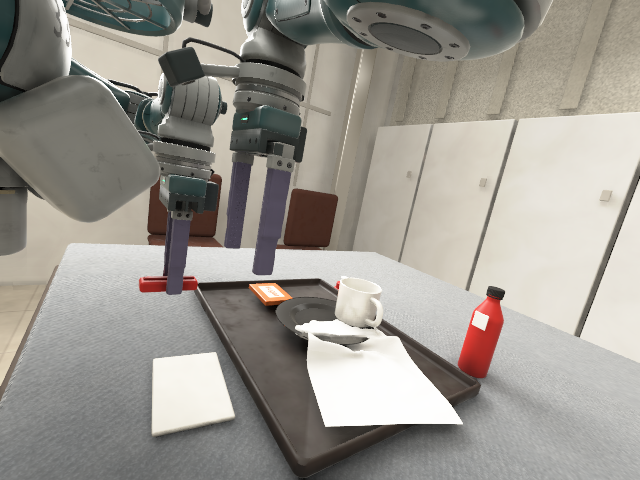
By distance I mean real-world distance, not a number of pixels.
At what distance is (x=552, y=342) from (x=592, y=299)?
138.8 centimetres

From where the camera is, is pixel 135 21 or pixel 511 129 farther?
pixel 511 129

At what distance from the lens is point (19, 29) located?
0.499ft

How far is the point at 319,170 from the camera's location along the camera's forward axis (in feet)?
10.117

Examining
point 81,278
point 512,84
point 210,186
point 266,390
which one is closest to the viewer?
point 210,186

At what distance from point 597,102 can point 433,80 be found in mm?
1319

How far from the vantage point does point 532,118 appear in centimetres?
199.0

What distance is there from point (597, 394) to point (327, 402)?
568mm

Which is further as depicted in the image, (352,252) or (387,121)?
(387,121)

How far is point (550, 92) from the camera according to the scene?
6.723 ft

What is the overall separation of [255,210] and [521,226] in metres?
2.106

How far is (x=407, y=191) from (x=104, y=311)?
2.610 metres

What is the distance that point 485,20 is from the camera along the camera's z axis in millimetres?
88

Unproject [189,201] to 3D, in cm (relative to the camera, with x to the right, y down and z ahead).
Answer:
(-15.0, -4.4, 34.9)

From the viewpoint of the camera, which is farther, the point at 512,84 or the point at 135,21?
the point at 512,84

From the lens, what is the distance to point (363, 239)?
10.655 feet

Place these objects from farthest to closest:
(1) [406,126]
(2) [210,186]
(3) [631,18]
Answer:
(1) [406,126], (3) [631,18], (2) [210,186]

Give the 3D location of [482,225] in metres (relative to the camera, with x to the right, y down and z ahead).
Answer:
(1.192, -0.106, 2.223)

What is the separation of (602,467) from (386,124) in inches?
132.77

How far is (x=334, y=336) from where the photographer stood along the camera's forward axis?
545 mm

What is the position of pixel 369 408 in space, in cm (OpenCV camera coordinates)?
(6.5, 22.3, 40.1)

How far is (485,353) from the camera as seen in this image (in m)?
0.551

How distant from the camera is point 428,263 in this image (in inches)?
101.61
